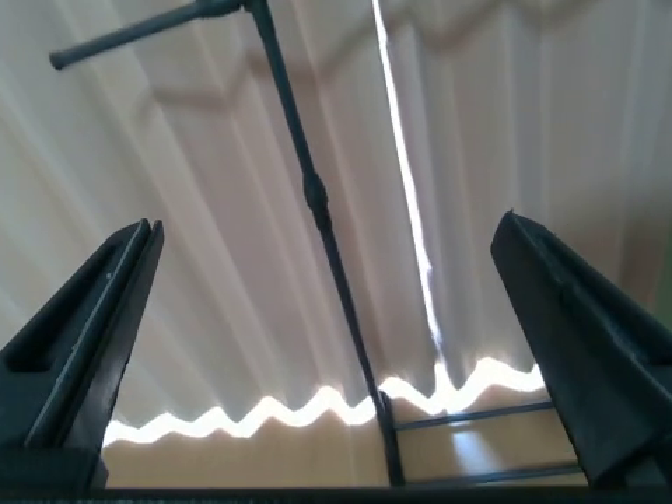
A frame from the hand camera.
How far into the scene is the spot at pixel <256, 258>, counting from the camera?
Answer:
101.2 cm
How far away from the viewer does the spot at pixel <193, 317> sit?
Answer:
113.2 cm
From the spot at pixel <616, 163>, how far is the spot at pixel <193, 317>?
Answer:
96.6 cm
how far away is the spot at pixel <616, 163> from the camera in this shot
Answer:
91.9 cm
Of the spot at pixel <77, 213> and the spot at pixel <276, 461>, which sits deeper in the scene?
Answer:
the spot at pixel <276, 461>
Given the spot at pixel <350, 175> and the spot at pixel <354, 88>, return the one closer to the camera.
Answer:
the spot at pixel <354, 88>
